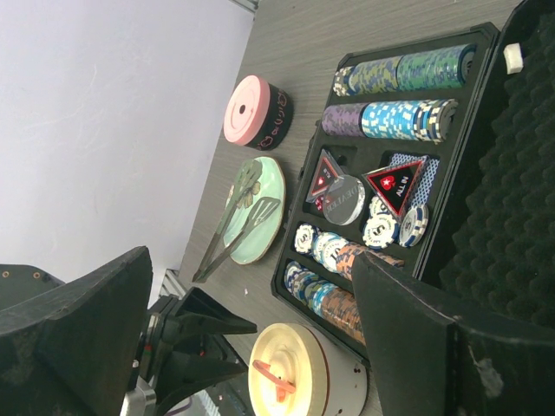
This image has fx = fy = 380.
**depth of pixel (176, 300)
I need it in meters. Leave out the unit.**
0.363

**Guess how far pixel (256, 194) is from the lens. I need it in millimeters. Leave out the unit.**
690

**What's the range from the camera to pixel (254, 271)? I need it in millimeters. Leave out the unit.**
651

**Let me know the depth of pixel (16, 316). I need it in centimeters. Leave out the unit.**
7.7

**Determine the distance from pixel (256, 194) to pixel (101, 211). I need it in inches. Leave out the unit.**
17.0

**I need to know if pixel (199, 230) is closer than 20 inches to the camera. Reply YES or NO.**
NO

